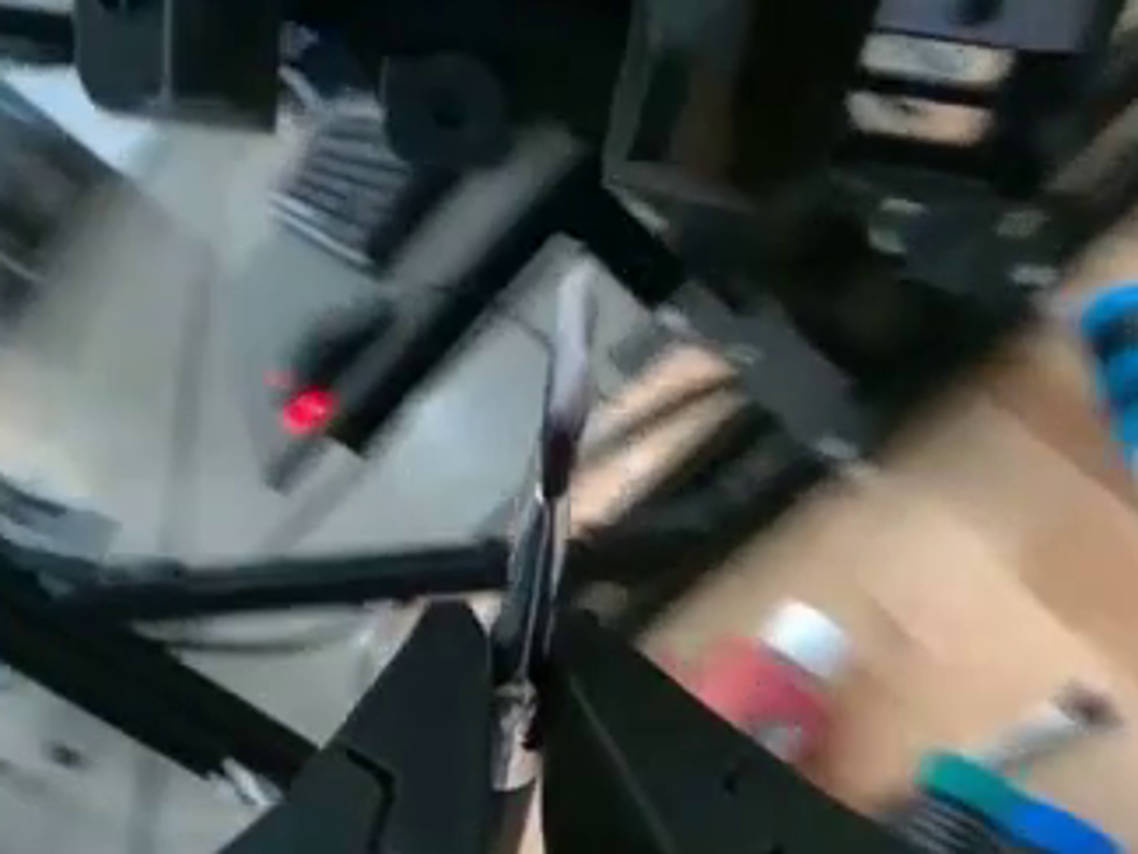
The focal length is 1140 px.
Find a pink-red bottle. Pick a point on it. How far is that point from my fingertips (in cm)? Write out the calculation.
Where the fingertips would meet: at (512, 655), depth: about 10.9 cm
Pink-red bottle: at (765, 677), depth: about 43.4 cm
Ahead = object depth - fingertip depth = 43.4 - 10.9 = 32.5 cm
Right of the fingertips: about 12.8 cm
Down from the fingertips: about 6.4 cm
Straight-line distance = sqrt(ahead^2 + right^2 + down^2) = sqrt(32.5^2 + 12.8^2 + 6.4^2) = 35.5 cm
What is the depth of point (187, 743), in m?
0.55
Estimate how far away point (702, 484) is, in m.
0.56
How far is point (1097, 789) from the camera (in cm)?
36.0
